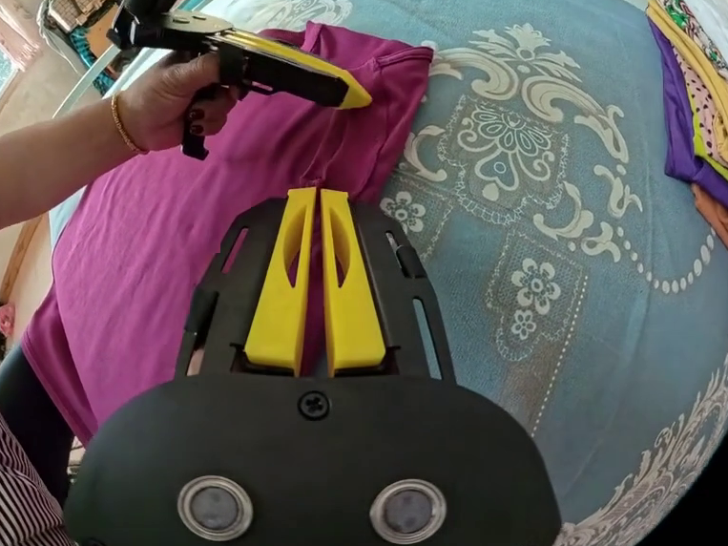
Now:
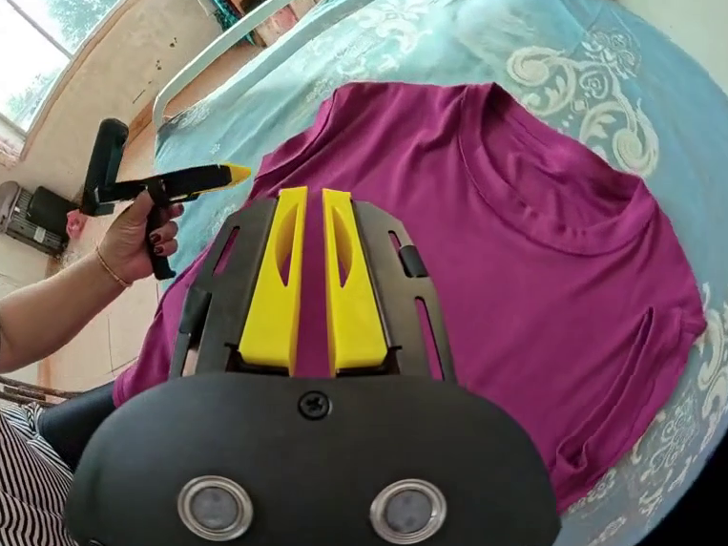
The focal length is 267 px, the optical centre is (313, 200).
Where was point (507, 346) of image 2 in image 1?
[223, 180]
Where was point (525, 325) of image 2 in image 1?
[235, 161]
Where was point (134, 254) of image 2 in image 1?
moved
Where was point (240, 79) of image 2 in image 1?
hidden
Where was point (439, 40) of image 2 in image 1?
hidden
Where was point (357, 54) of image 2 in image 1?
hidden
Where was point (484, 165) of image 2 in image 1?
hidden
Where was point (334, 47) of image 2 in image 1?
hidden
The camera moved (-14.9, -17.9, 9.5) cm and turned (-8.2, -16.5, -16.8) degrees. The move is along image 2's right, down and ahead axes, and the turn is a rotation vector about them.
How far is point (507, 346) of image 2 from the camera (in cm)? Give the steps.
Match in image 1: (223, 180)
Lens distortion: too large to triangulate
Depth ~ 15.5 cm
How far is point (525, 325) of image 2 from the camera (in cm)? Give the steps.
Match in image 1: (235, 161)
Lens distortion: too large to triangulate
Depth ~ 15.5 cm
